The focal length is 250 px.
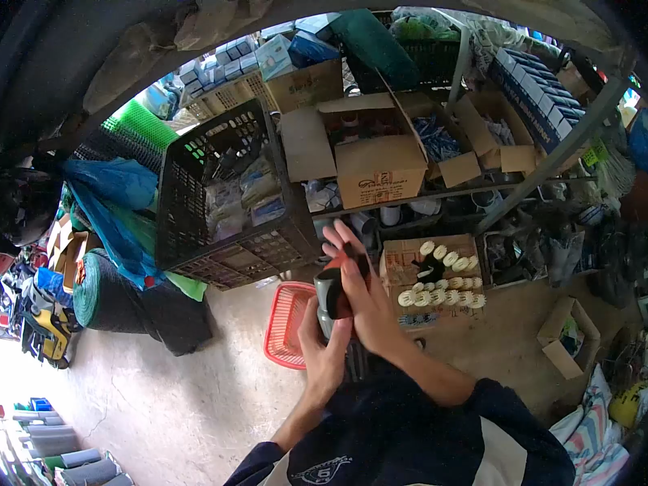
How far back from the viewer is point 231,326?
1.494 metres

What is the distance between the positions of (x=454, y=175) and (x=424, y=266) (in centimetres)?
57.9

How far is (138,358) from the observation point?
1.548 metres

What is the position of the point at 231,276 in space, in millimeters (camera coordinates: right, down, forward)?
(-260, 94, 660)

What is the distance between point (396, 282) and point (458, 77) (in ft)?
3.012

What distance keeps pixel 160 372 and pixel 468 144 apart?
237.9 centimetres

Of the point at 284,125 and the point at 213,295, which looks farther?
the point at 213,295

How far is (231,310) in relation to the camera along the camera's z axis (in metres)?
1.531

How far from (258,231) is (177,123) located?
229.7cm

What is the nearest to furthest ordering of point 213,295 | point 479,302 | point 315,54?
point 315,54, point 479,302, point 213,295

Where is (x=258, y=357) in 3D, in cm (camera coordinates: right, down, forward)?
(-41.6, 73.5, 143.0)

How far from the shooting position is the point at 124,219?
0.428 metres

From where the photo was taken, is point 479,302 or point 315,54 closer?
point 315,54

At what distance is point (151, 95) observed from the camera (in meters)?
1.167

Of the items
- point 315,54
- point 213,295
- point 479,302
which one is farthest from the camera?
point 213,295

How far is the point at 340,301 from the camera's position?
0.254 metres

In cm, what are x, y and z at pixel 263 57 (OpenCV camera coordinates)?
(-18.9, -61.3, 63.2)

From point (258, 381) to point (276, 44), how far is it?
1.732m

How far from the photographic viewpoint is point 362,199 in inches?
26.89

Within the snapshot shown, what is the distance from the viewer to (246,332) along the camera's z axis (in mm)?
1477

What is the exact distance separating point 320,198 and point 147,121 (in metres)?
1.309

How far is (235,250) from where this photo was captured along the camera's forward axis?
51.5 centimetres
